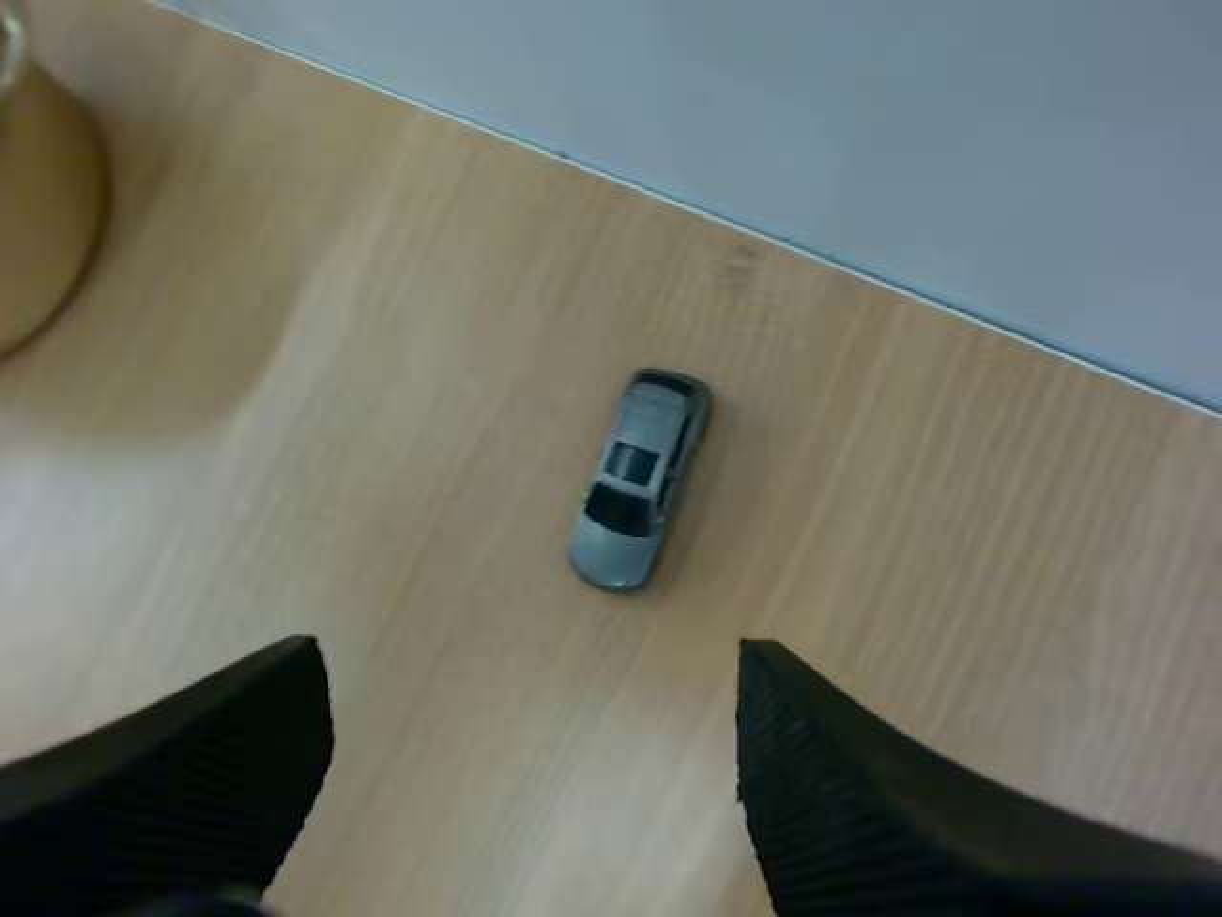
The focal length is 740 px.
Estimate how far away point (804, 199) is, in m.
0.20
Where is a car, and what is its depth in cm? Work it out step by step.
Position in the image: (663, 409)
Edge pixels: (599, 587), (677, 374)
Apparent size = sqrt((677 - 599)^2 + (587 - 374)^2) = 227 px
True size: about 6.5 cm
Distance = focal length * true size / apparent size = 740 * 6.5 / 227 = 21.2 cm
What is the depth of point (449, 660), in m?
0.23
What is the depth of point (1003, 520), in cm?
20.5
